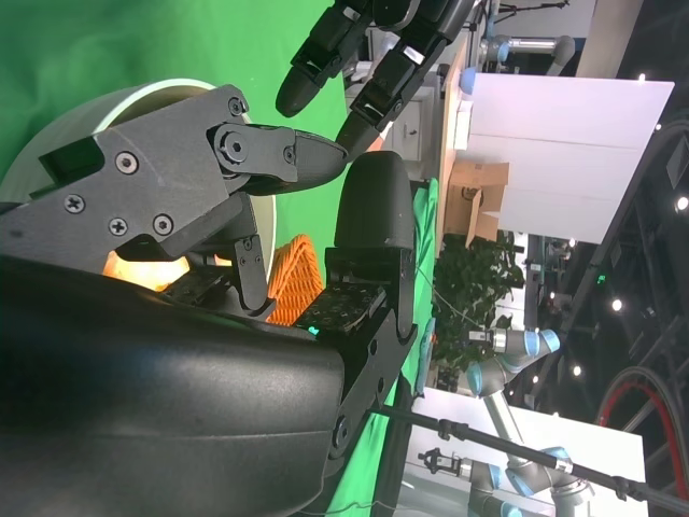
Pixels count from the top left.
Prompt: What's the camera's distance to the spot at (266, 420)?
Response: Its depth is about 3.3 in.

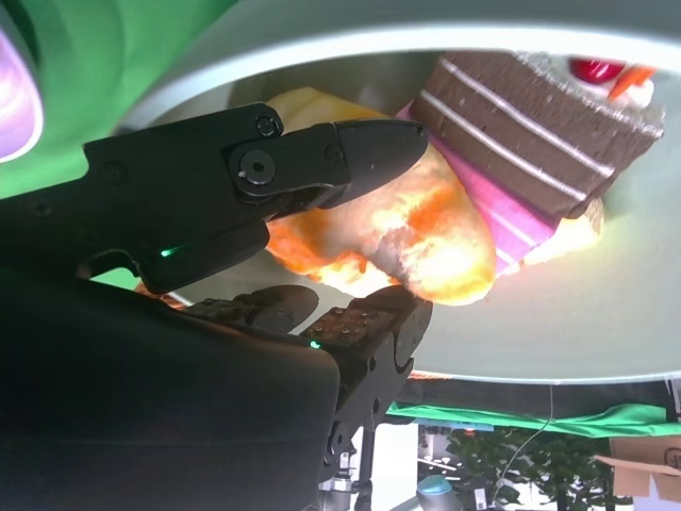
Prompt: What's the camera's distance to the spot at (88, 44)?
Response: Its depth is about 6.4 in.

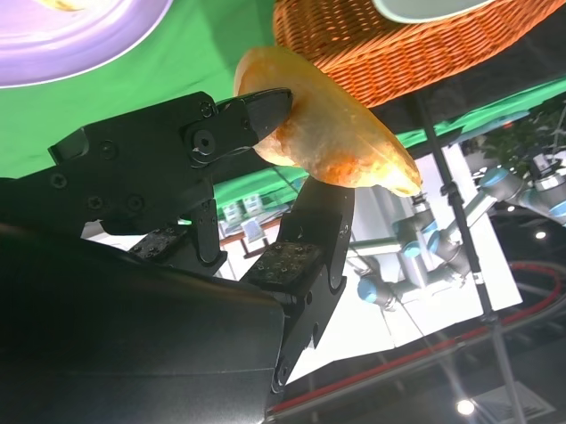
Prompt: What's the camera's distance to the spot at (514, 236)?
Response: Its depth is about 198.7 in.

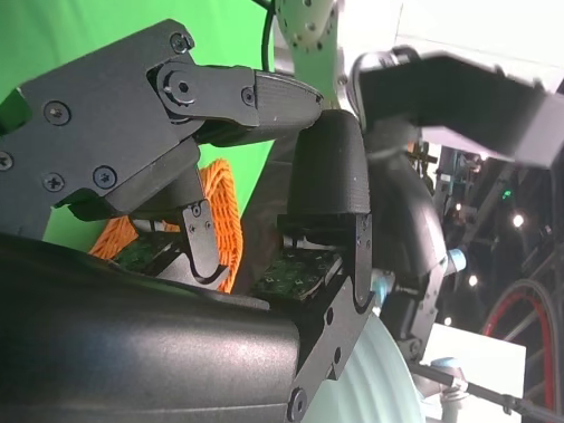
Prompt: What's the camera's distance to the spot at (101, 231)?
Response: Its depth is about 15.0 in.

